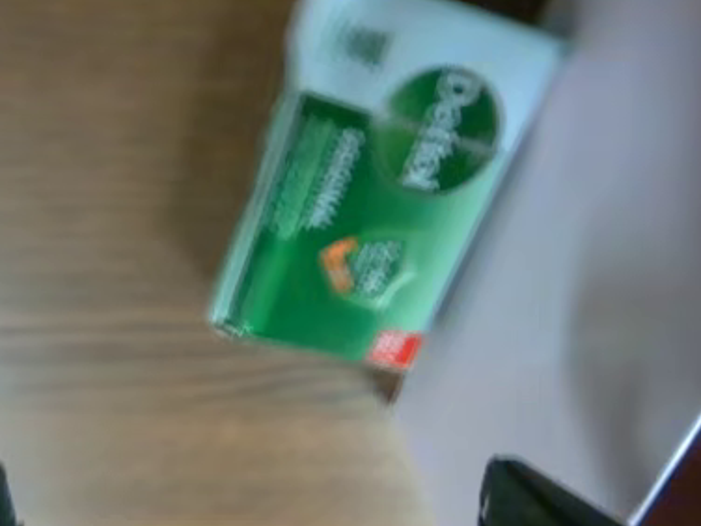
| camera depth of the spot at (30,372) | 0.17 m |
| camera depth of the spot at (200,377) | 0.18 m |
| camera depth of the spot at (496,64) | 0.13 m |
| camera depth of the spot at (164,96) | 0.15 m |
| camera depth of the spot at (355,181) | 0.14 m |
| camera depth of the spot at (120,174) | 0.15 m |
